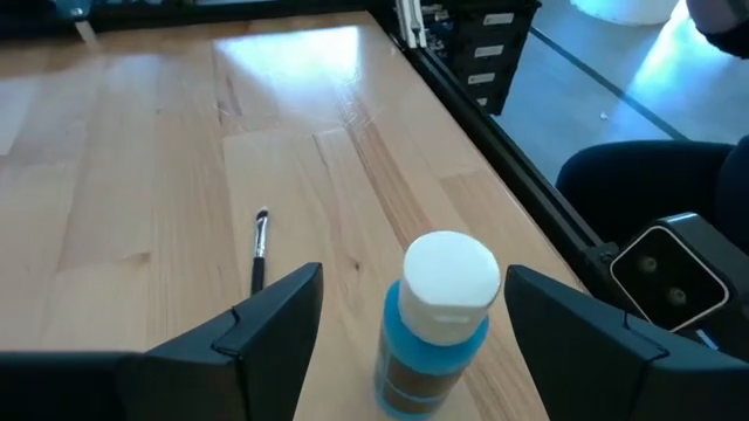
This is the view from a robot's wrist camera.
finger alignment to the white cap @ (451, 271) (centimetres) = right by 1.0, up by 0.6
